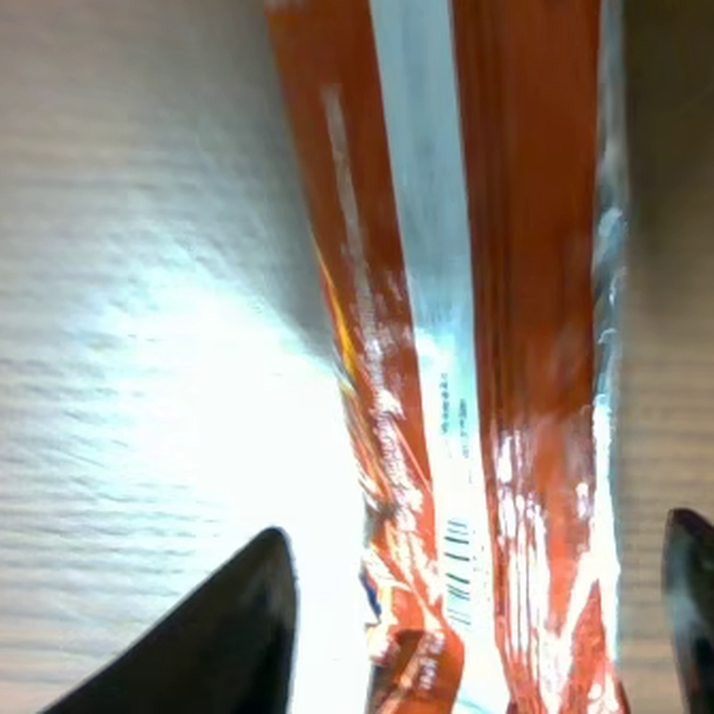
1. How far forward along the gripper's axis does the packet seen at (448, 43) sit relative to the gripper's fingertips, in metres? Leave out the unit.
0.010
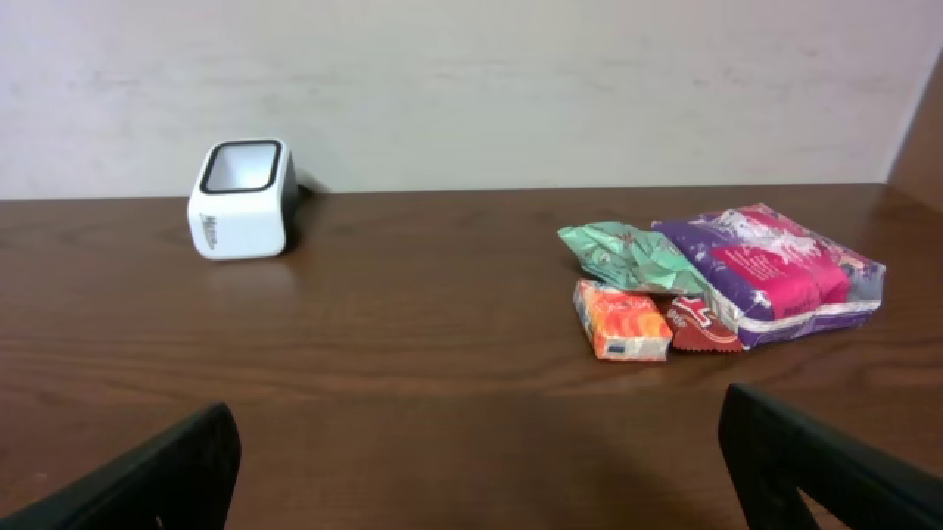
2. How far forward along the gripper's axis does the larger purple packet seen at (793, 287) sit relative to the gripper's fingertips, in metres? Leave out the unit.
0.225
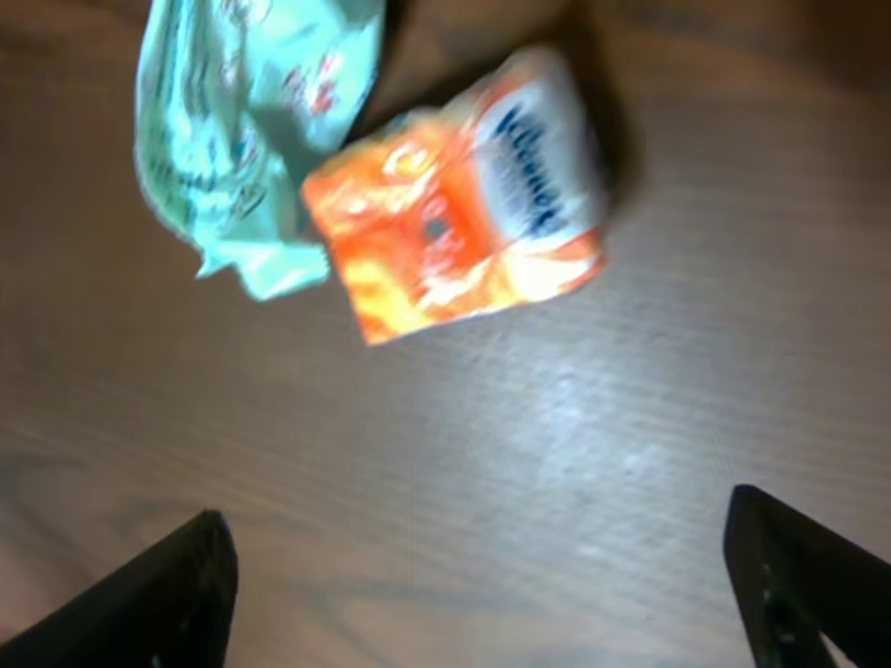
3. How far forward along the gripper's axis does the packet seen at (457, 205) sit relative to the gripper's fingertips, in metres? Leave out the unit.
0.070
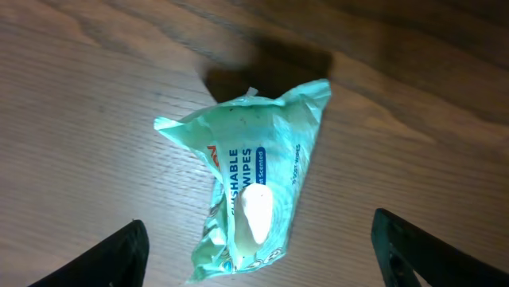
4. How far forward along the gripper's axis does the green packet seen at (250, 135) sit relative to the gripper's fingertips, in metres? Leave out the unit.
0.029
